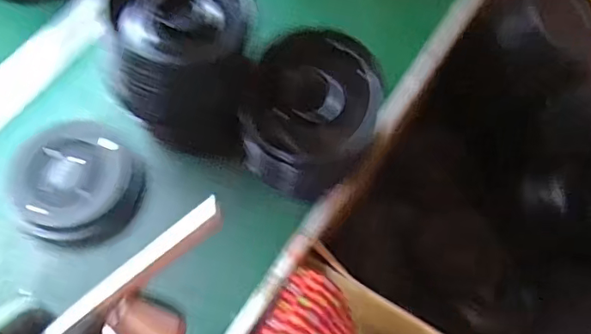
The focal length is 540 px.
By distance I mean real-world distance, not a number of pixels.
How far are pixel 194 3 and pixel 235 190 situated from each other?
0.616 feet

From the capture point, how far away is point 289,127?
1.597 ft

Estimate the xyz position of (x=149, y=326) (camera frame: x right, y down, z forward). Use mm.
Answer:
(-104, 113, 382)

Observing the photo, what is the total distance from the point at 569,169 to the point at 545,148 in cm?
3.9

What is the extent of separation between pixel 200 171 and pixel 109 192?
9.0 cm

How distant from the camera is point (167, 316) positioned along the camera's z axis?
1.285 feet

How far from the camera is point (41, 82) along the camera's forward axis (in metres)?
0.591

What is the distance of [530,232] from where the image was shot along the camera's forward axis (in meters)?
0.735

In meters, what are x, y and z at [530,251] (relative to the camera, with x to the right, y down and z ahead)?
(0.323, 0.116, 0.741)

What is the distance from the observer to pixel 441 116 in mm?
734

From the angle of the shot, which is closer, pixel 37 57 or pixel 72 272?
pixel 72 272

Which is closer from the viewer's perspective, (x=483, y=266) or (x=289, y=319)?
(x=289, y=319)

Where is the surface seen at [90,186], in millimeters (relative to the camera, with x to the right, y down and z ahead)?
(-194, 18, 511)

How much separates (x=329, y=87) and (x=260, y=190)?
5.31 inches

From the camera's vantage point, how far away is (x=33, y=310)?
37.5 cm

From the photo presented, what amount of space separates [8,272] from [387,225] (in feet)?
1.603

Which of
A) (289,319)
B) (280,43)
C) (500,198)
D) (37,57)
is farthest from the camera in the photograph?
(500,198)

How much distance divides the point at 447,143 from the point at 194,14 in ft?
1.390

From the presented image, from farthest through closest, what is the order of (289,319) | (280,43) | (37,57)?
1. (37,57)
2. (280,43)
3. (289,319)

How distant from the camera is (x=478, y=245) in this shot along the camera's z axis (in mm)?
753

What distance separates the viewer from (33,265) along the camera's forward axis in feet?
1.617

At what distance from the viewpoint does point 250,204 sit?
1.765 ft

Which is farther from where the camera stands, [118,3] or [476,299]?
[476,299]
